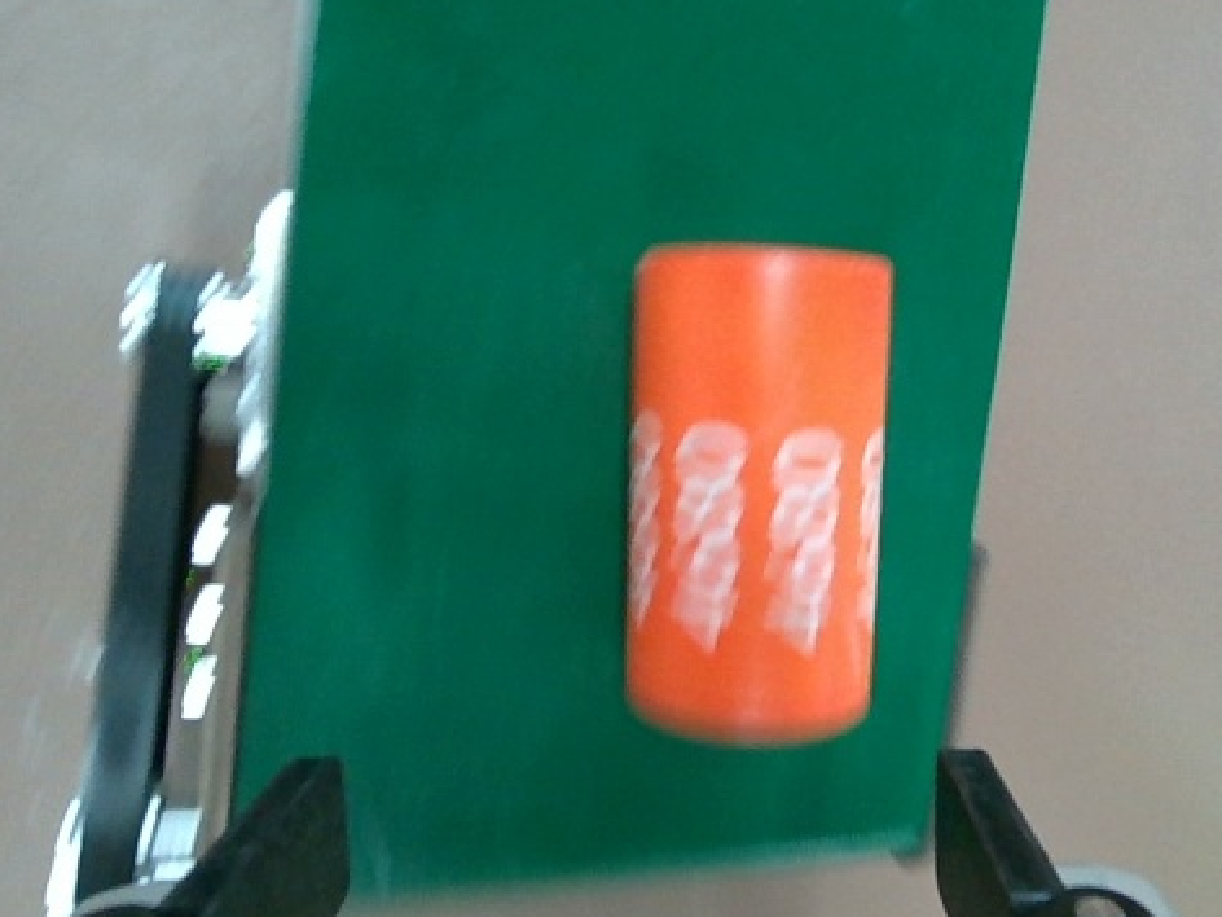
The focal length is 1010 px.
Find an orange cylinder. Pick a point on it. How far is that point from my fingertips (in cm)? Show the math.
Where the fingertips would meet: at (646, 776), depth ~ 16.4 cm
Orange cylinder: at (762, 345), depth ~ 17.4 cm
Ahead = object depth - fingertip depth = 17.4 - 16.4 = 1.0 cm
Right of the fingertips ~ 1.9 cm
Down from the fingertips ~ -7.1 cm
Distance = sqrt(ahead**2 + right**2 + down**2) = sqrt(1.0**2 + 1.9**2 + (-7.1)**2) = 7.4 cm
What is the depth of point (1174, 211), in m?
0.330
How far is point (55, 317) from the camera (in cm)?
22.1
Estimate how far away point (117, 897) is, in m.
0.172
